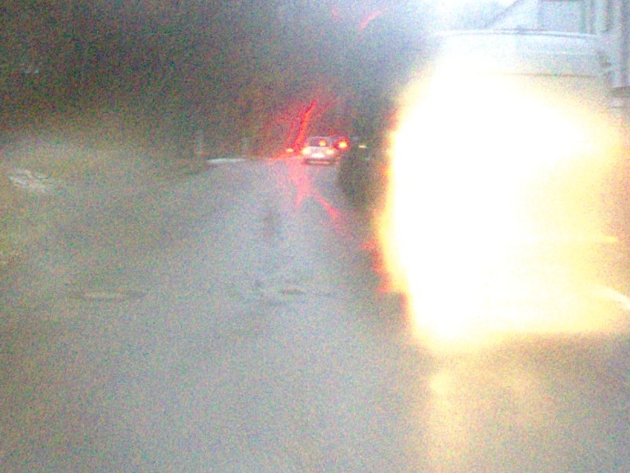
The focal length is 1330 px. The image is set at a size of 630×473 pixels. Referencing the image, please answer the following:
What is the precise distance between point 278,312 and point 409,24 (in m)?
3.19

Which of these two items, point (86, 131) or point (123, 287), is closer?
point (123, 287)

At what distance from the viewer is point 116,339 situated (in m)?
10.0

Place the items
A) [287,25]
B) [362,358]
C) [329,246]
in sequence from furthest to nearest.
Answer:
[287,25] > [329,246] > [362,358]

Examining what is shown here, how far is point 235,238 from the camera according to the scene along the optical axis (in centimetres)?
1927

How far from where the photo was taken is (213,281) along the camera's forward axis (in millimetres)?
13706

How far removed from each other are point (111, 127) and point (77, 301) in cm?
2922

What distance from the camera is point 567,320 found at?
43.0 feet

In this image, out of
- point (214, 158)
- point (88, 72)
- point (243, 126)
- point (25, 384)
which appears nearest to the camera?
point (25, 384)

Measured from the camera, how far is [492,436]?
13081 mm

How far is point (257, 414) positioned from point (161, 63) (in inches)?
1574

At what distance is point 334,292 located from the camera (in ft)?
43.5

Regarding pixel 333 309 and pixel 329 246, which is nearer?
pixel 333 309

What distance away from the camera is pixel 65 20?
3016 centimetres

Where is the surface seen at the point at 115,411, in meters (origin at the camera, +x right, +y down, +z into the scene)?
(-1.11, 0.92, 7.42)

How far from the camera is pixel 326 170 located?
69446 mm

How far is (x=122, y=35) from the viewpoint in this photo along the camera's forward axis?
38.5 meters

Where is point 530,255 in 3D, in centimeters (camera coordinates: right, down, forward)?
(207, 17, 1299)

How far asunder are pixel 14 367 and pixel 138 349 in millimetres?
1076

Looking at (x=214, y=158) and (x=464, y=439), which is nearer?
(x=464, y=439)

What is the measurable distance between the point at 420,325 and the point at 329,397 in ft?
9.81

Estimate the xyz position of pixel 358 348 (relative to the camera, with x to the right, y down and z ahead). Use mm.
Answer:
(310, 765, 9708)

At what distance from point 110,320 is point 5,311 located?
109cm
